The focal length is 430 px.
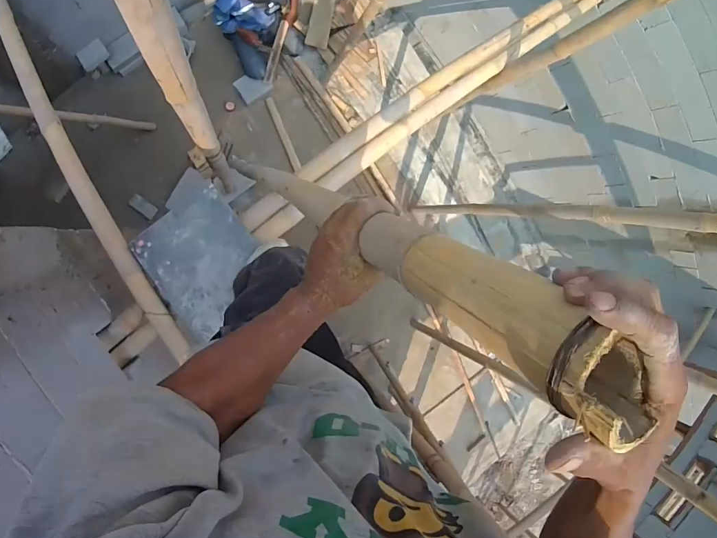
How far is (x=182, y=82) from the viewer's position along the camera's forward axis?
0.552 m

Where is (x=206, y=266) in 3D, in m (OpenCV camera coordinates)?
(-0.412, -0.007, 1.108)

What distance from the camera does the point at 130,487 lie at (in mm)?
175

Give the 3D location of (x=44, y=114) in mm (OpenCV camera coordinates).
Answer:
(-867, -447, 899)

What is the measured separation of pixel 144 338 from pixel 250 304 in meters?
0.679

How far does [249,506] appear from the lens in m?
0.215

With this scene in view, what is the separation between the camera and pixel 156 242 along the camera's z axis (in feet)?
3.463

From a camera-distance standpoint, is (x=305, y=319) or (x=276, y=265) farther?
(x=276, y=265)

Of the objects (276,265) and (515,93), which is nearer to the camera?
(276,265)

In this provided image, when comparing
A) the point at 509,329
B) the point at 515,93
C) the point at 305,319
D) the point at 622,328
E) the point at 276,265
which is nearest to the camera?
the point at 622,328

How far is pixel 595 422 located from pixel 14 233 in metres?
1.089

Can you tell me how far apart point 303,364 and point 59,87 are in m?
2.683

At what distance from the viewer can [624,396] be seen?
18.7cm

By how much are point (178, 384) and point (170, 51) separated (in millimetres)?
403

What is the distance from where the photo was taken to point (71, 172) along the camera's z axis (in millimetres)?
959

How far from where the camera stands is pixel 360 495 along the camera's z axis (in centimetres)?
27.9

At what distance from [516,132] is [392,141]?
1.642m

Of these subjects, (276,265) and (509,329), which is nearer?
(509,329)

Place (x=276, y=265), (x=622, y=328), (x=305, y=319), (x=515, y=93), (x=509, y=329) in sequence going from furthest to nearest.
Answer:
(x=515, y=93) > (x=276, y=265) > (x=305, y=319) > (x=509, y=329) > (x=622, y=328)

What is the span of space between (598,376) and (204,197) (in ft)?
3.558

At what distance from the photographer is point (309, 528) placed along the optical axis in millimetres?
203

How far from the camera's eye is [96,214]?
3.260 ft

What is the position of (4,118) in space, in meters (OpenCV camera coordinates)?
(-2.329, -1.044, 1.981)
